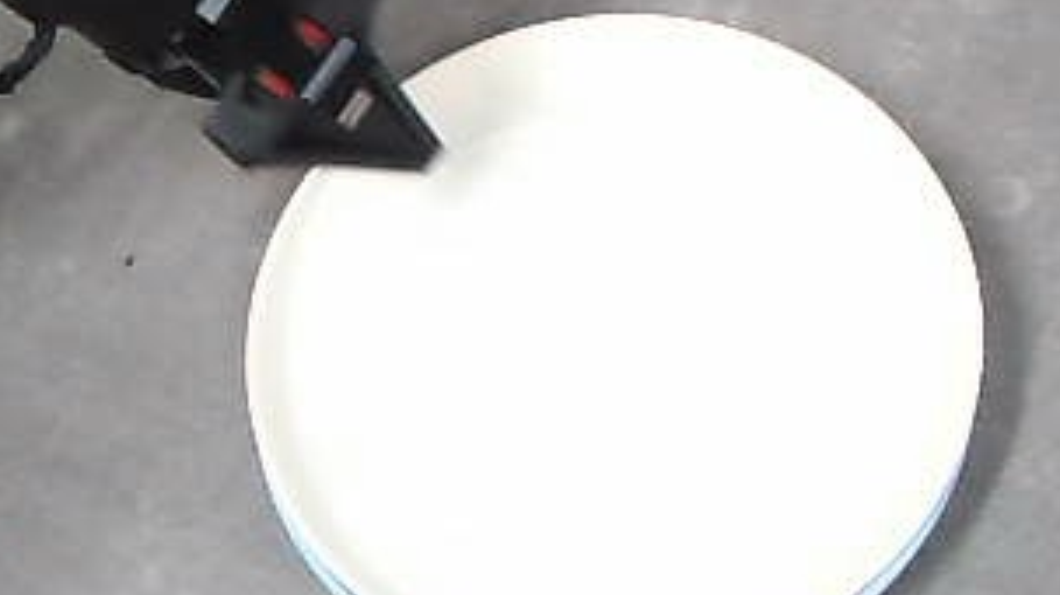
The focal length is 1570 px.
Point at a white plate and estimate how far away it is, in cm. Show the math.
Location: (613, 386)
Edges: (250, 358), (981, 358)
Size in the image = 981 - 250 = 731 px
True size ≈ 20.8 cm
Distance from the camera = focal length × true size / size in the image = 1570 × 20.8 / 731 = 44.7 cm
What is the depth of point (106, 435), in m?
0.488
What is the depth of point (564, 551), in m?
0.441
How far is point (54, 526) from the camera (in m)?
0.476
